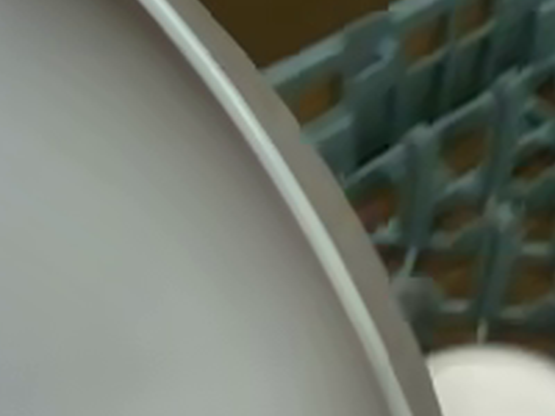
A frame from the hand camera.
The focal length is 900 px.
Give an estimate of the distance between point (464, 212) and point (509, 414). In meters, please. about 0.164 m
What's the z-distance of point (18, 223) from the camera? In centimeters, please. about 12.0 cm
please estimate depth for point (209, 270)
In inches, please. about 4.3 in
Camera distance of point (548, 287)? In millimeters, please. about 416 mm
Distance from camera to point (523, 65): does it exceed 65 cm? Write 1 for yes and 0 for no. 0
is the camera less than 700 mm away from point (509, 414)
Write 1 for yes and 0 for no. 1
